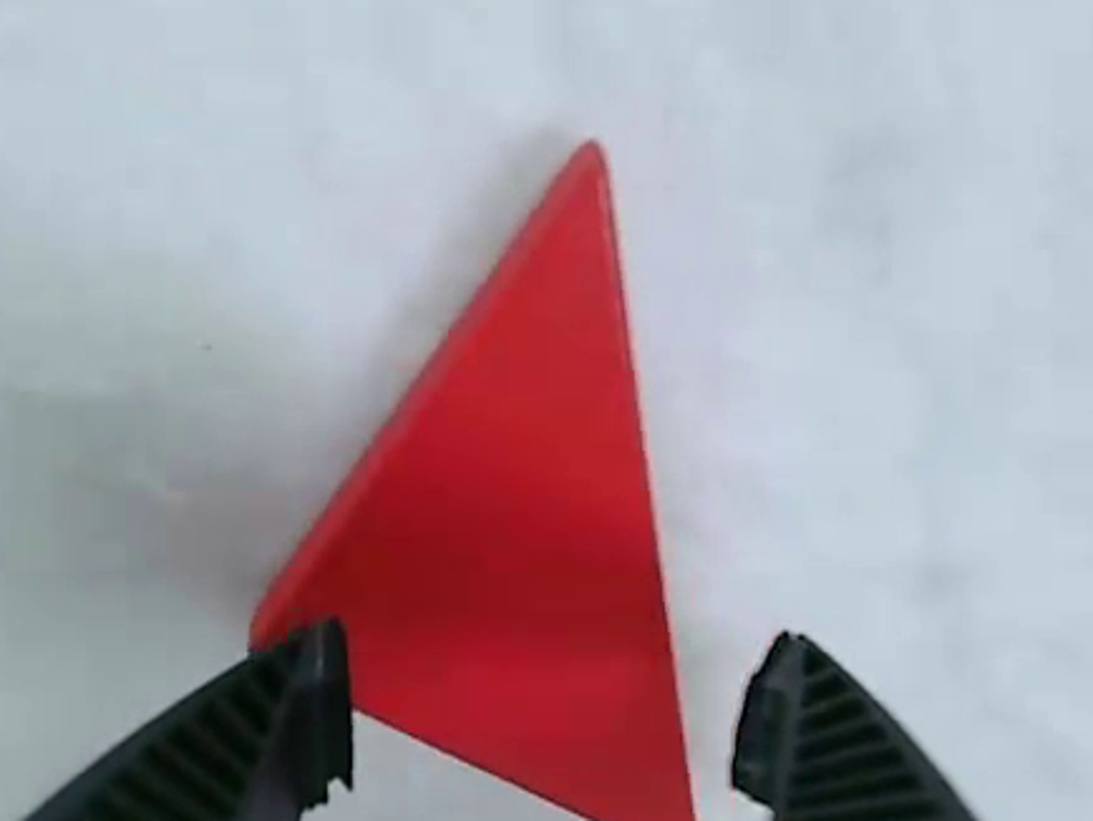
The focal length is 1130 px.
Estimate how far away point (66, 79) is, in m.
0.109
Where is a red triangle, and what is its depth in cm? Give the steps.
Position in the image: (522, 537)
Endpoints: (295, 550), (650, 502)
Size in pixels = √((650 − 295)² + (550 − 502)²) = 358 px
Actual size ≈ 4.0 cm
Distance from the camera = focal length × actual size / size in pixels = 1130 × 4.0 / 358 = 12.6 cm
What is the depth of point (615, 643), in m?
0.127
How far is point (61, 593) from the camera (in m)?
0.140
